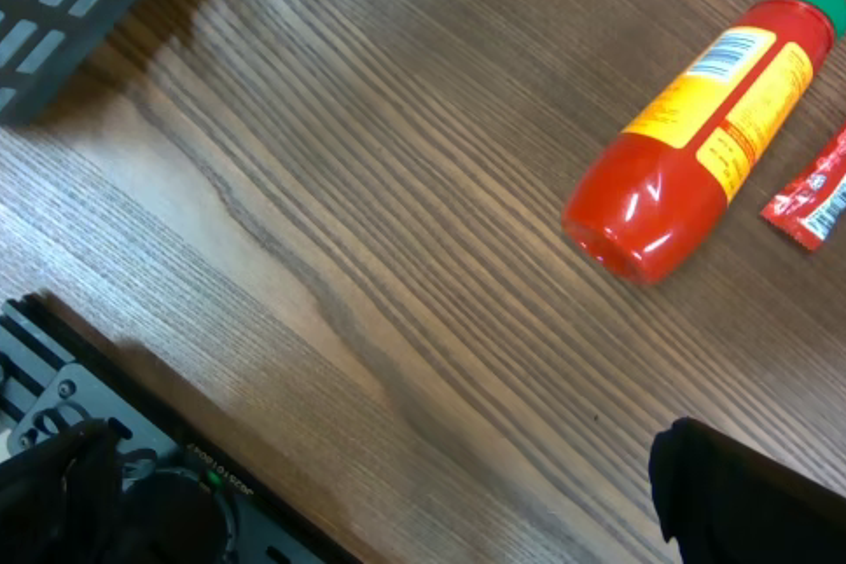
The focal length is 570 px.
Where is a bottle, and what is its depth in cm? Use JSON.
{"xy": [656, 191], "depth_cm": 25.1}
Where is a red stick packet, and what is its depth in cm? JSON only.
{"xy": [815, 198], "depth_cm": 28.8}
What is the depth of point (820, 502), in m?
0.07
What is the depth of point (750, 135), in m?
0.25
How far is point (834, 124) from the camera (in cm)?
29.6
